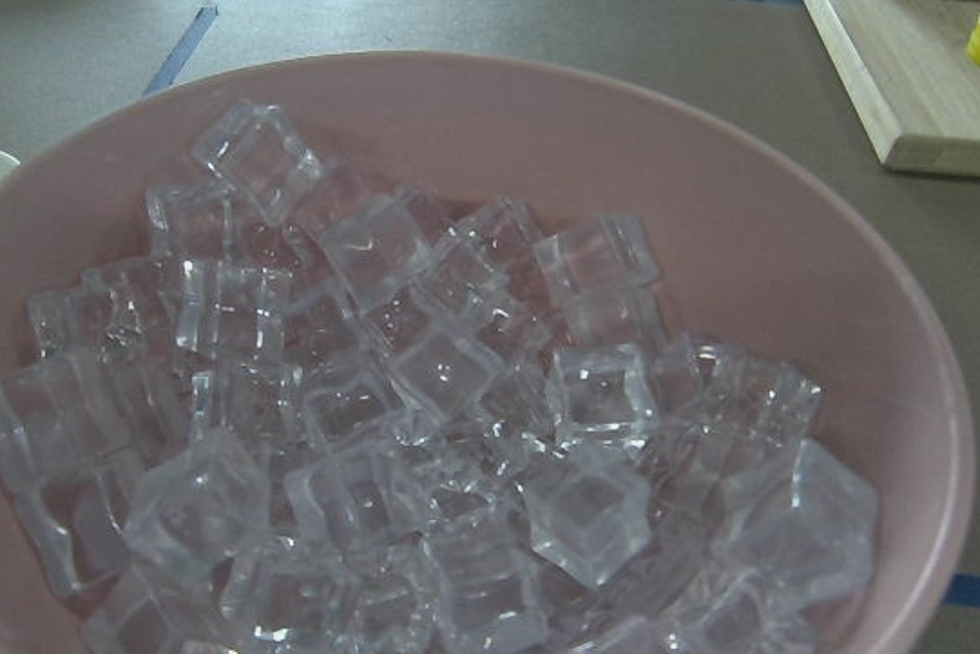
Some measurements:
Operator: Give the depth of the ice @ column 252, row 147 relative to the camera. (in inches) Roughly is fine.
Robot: Around 9 inches.
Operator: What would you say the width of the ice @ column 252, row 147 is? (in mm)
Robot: roughly 30 millimetres
